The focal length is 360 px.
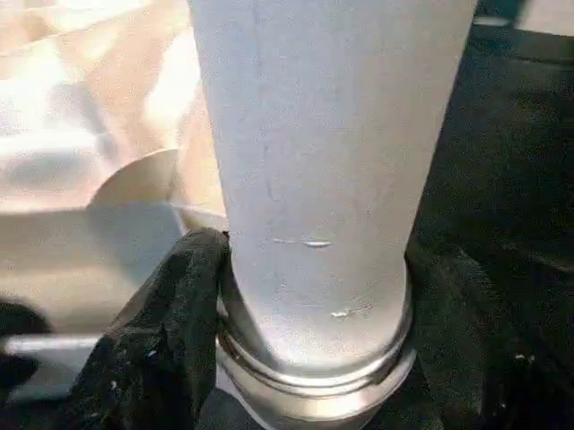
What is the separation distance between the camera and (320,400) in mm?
87

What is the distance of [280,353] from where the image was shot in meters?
0.086

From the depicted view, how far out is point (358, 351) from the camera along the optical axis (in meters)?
0.086

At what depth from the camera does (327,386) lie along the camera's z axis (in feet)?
0.287

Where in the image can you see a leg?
(314, 161)

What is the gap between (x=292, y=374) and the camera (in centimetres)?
8.8

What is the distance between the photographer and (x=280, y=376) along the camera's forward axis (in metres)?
0.089

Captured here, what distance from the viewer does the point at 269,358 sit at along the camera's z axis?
0.288 feet
